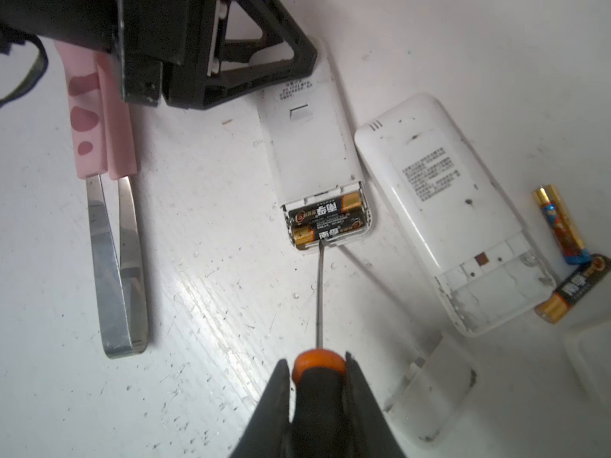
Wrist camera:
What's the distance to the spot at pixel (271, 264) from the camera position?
Looks like 6.5 inches.
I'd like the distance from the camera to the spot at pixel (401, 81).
I'd estimate 6.6 inches.
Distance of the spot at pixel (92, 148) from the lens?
6.6 inches.
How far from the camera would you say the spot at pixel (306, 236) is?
6.0 inches.
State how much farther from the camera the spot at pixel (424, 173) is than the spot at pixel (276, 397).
Roughly 2.8 inches.
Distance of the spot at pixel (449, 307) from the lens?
Close to 5.3 inches.
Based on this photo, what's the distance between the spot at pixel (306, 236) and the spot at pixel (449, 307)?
Just about 3.4 inches.
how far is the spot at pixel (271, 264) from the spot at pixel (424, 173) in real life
Estimated: 4.1 inches.
